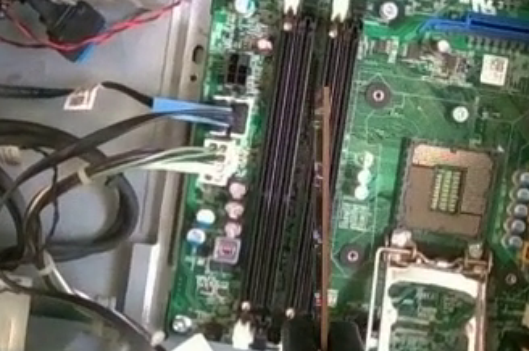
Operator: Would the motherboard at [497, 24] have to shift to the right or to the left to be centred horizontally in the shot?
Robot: left
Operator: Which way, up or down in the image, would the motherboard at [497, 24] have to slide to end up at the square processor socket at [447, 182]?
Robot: down
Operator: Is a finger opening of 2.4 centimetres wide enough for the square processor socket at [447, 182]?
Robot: no
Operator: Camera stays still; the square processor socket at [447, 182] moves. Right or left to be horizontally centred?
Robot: left
